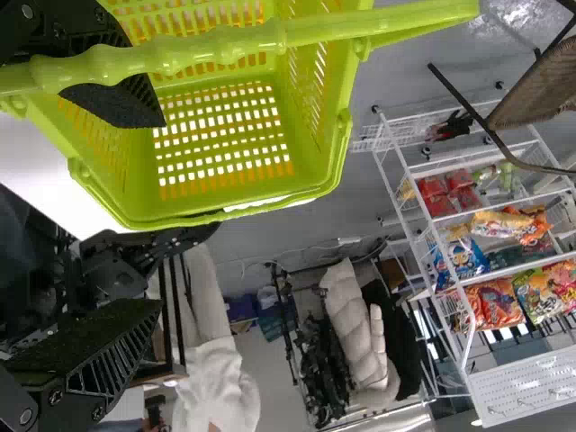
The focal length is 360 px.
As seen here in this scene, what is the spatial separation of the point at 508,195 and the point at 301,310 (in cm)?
229.3

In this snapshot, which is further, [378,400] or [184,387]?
[378,400]

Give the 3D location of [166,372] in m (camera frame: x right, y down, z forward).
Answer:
(-0.568, 0.749, 1.647)

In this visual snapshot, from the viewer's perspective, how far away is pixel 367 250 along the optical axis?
150.86 inches

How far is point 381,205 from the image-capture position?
9.534ft

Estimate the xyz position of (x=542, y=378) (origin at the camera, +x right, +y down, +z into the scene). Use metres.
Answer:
(1.061, 0.691, 1.457)

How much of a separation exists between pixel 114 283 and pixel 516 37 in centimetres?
191.0

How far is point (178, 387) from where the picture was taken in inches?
80.99

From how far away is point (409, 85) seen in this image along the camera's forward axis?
1697mm

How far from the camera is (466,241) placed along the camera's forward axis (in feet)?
5.270

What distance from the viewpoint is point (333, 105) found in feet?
1.071

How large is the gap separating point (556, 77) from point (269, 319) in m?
3.628

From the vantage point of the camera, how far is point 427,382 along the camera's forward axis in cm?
361.5

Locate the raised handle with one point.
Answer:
(225,43)

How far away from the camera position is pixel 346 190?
253.6cm

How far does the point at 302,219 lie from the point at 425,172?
1.252 metres

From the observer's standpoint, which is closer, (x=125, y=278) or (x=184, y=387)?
(x=125, y=278)

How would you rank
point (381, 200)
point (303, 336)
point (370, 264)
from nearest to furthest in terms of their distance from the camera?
point (381, 200)
point (303, 336)
point (370, 264)
